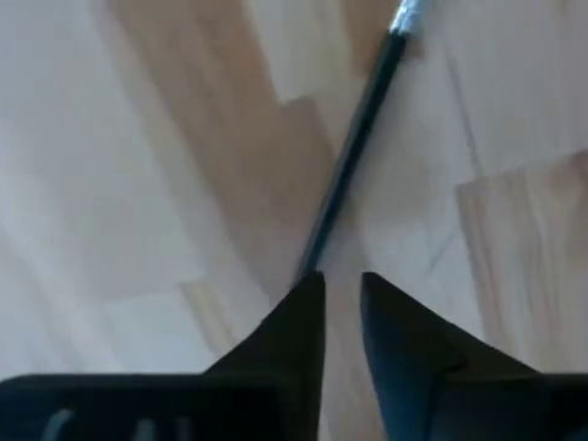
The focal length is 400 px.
Distance (point (114, 265), the dark-handled brush at (352, 140)) (cm) = 9.4
sensor-to-dark-handled brush at (352, 140) distance (cm) = 12.0
point (312, 384) z distance from camera (cm) = 6.7
